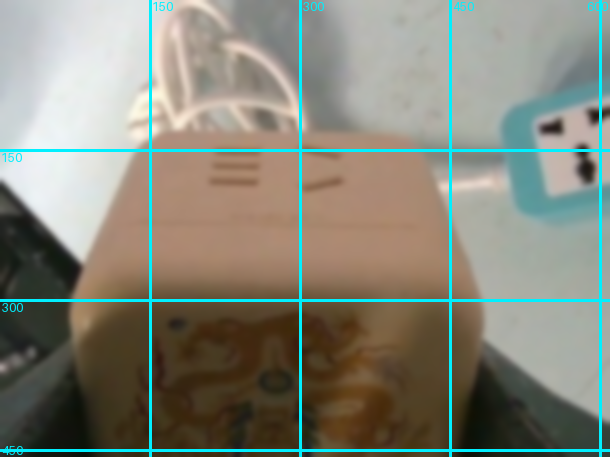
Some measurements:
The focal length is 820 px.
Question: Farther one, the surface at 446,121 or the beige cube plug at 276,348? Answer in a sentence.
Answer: Checking the surface at 446,121 against the beige cube plug at 276,348, the farther from the camera turns out to be the surface at 446,121.

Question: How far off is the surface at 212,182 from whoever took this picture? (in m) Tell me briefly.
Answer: The scene depth at the surface at 212,182 is 0.13m.

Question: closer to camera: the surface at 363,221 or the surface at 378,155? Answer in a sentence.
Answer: Comparing how far the surface at 363,221 and the surface at 378,155 are from the camera, the nearer is the surface at 363,221.

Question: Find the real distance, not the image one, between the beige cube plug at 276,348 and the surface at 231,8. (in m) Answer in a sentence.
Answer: The beige cube plug at 276,348 and the surface at 231,8 are 0.39m apart.

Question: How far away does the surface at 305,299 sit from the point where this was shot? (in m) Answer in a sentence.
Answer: From the viewpoint of this photo, the surface at 305,299 is 0.11m away.

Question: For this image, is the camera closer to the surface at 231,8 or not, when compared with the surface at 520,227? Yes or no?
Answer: No.

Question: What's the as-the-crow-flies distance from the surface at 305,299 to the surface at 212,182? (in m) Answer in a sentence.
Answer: The segment joining the surface at 305,299 and the surface at 212,182 has a length of 0.03m.

